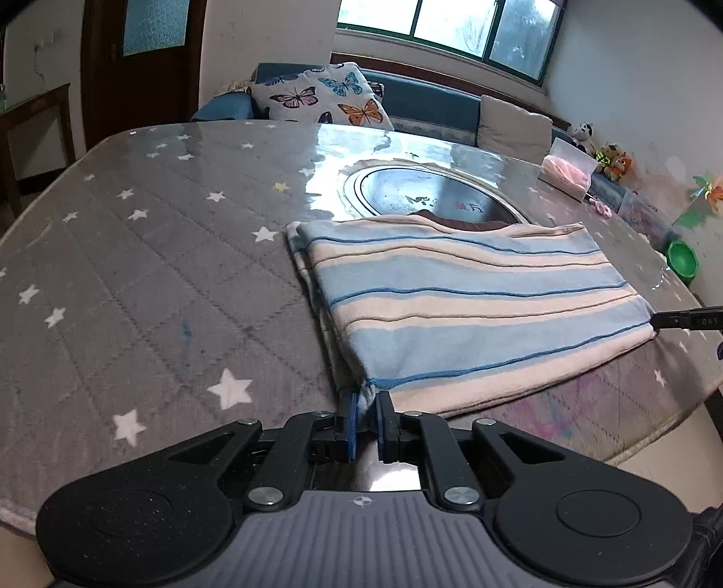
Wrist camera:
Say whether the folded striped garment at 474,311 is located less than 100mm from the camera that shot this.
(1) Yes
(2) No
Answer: (2)
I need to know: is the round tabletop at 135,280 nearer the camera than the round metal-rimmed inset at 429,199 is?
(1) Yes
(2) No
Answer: (1)
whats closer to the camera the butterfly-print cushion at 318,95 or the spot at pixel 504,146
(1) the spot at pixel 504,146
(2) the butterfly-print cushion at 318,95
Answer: (2)
